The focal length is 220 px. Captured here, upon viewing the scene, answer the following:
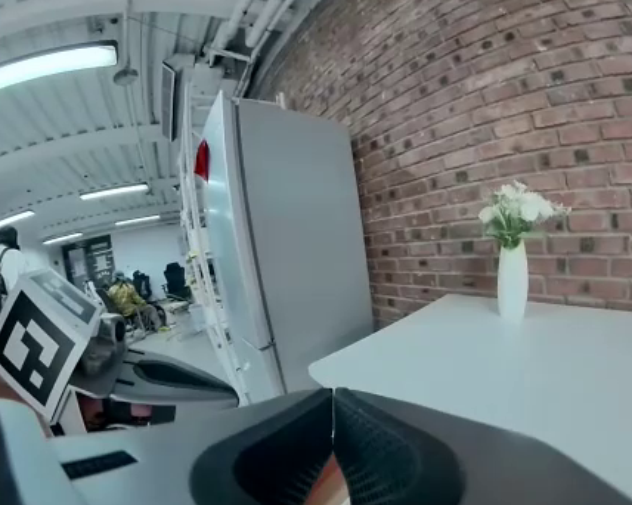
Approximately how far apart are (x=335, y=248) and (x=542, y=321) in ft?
2.349

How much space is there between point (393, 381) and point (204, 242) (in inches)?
43.84

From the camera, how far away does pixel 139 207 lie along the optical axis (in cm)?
386.7

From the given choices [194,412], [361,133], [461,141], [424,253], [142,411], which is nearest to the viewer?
[142,411]

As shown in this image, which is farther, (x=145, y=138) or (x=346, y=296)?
(x=145, y=138)

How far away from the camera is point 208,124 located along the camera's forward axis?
77.4 centimetres

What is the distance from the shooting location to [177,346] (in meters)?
2.651

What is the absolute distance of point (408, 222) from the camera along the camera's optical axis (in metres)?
0.853

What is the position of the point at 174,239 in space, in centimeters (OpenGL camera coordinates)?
(-287.0, 30.8, -424.9)

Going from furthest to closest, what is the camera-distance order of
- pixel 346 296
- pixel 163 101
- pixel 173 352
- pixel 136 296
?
pixel 136 296 → pixel 173 352 → pixel 163 101 → pixel 346 296

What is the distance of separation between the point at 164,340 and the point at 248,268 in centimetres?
334.4

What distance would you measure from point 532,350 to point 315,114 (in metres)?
1.459

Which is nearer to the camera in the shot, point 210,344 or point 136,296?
point 210,344

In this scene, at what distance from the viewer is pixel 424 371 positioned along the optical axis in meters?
0.328

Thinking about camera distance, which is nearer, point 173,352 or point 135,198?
point 173,352

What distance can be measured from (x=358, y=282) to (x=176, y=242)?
4.501 metres

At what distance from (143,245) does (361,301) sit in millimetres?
4664

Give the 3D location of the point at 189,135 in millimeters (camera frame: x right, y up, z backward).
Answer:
(-669, 631, -1071)

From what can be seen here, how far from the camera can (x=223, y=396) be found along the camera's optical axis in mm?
162

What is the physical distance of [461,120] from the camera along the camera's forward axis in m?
0.610

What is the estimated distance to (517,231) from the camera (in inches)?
14.77

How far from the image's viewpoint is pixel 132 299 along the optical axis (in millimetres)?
3076

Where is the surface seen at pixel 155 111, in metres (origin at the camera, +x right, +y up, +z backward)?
(-2.038, 1.831, -2.358)
